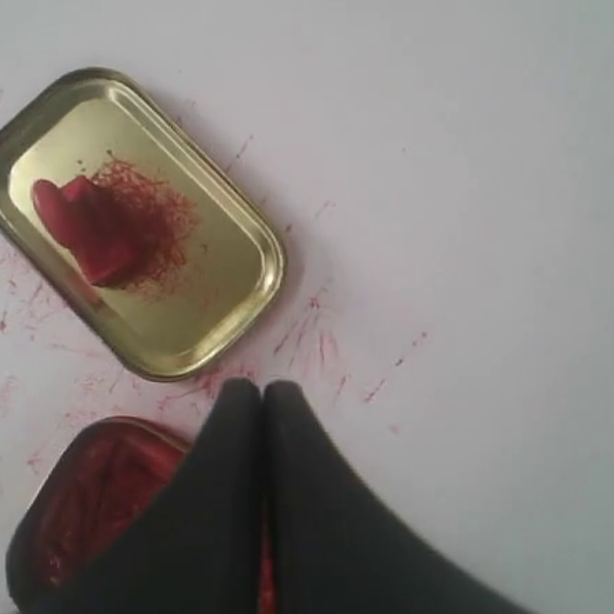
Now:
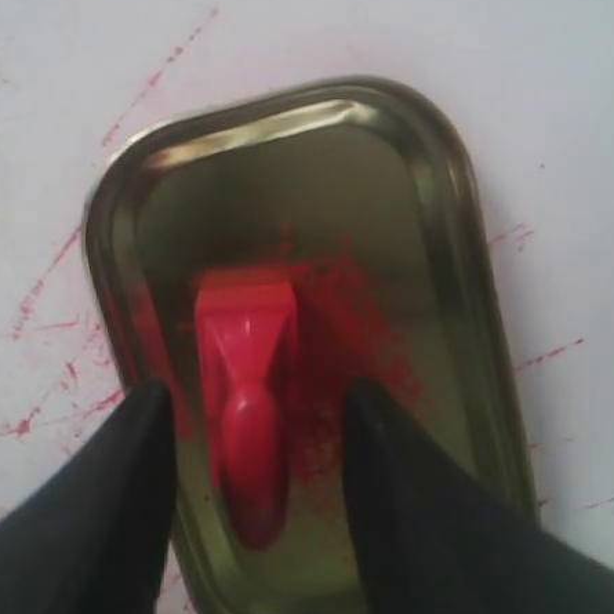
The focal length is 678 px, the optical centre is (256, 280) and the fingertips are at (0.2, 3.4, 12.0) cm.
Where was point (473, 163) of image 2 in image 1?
[141, 83]
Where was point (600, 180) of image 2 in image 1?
[212, 63]
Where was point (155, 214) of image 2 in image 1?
[14, 183]
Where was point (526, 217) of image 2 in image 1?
[188, 94]
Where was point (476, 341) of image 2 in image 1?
[196, 160]
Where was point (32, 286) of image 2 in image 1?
out of view
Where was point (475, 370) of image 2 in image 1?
[205, 174]
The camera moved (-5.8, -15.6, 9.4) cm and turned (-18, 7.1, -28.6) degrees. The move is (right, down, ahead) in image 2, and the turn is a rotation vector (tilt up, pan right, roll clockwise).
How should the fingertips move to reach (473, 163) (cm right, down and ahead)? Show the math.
In image 1: (141, 83)
Lens distortion: small
With the camera's turn undone = (141, 83) rotated by (18, -7.1, 28.6) degrees = (218, -243)
Parallax in y = -243 - 163 = -406 px
Pixels from centre = -243 - 280 = -523 px
Depth = (focal length * move down - pixels from centre * move ahead) / parallax = (678 * (-15.6) - (-523) * 9.4) / (-406) = (-10576.8 - (-4916.2)) / (-406) = -5660.6 / (-406) = 13.9 cm
Right of the camera = (x - centre x) * depth / focal length = (473 - 256) * 13.9 / 678 = 4.4 cm
Down from the camera = (y - centre y) * depth / focal length = (163 - 280) * 13.9 / 678 = -2.4 cm
Offset = (right, down, depth) - fingertips = (4.4, -2.4, 13.9) - (0.2, 3.4, 12.0) = (4.2, -5.8, 1.9) cm
Between the fingers? no
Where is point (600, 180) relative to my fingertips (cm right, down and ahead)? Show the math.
In image 1: (212, 63)
Lens distortion: small
With the camera's turn undone = (212, 63) rotated by (18, -7.1, 28.6) degrees = (303, -217)
Parallax in y = -217 - 180 = -397 px
Pixels from centre = -217 - 280 = -497 px
Depth = (focal length * move down - pixels from centre * move ahead) / parallax = (678 * (-15.6) - (-497) * 9.4) / (-397) = (-10576.8 - (-4671.8)) / (-397) = -5905 / (-397) = 14.9 cm
Right of the camera = (x - centre x) * depth / focal length = (600 - 256) * 14.9 / 678 = 7.6 cm
Down from the camera = (y - centre y) * depth / focal length = (180 - 280) * 14.9 / 678 = -2.2 cm
Offset = (right, down, depth) - fingertips = (7.6, -2.2, 14.9) - (0.2, 3.4, 12.0) = (7.4, -5.6, 2.9) cm
Between the fingers? no
